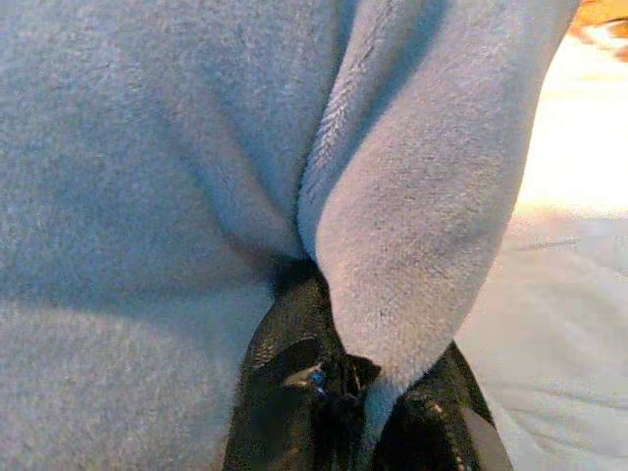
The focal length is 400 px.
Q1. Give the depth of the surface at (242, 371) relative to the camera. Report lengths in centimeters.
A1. About 6.4 centimeters from the camera.

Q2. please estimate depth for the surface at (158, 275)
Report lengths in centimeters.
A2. 6.9 centimeters.

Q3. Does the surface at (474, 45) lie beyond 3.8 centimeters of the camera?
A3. yes

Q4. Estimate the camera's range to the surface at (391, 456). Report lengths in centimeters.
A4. The surface at (391, 456) sits about 6.1 centimeters away.

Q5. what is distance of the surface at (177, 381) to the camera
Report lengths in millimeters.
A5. Maybe 68 millimeters.

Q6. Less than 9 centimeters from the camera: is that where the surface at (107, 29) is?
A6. yes

